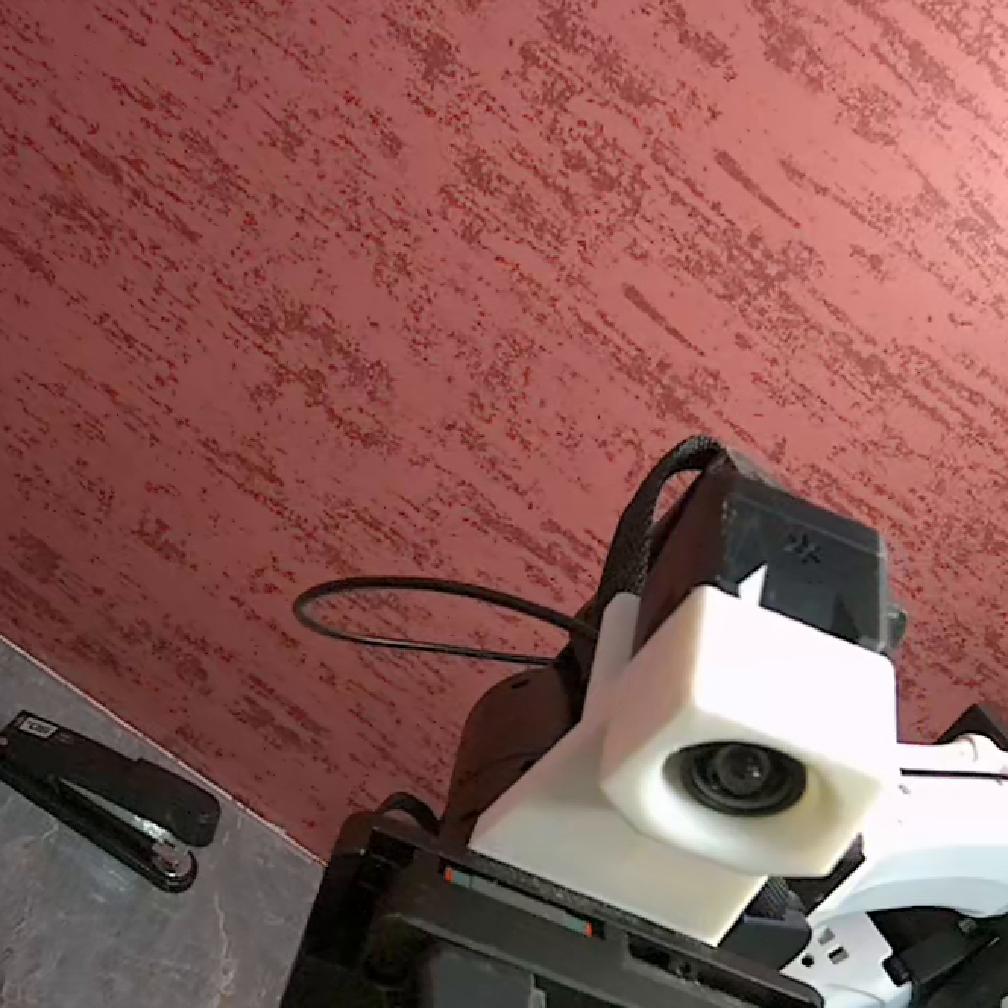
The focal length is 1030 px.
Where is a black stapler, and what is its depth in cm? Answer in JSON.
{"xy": [117, 797], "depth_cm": 66.1}
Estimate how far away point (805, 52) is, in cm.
57.9
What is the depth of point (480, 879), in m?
0.192
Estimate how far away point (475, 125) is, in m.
0.621
